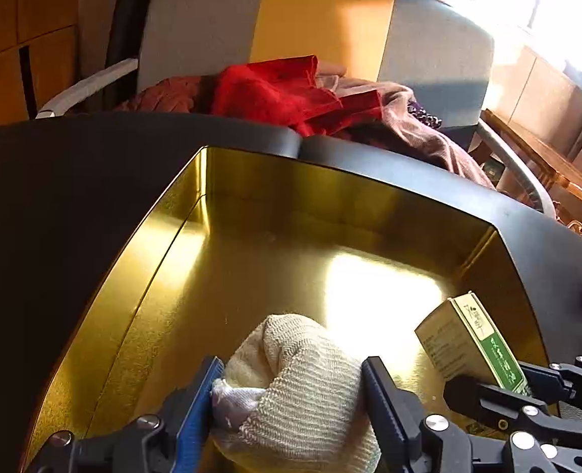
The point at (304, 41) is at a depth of 78 centimetres.
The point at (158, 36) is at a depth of 78 centimetres.
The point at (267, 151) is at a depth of 38 centimetres.
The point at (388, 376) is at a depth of 9 centimetres.
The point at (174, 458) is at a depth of 6 centimetres.
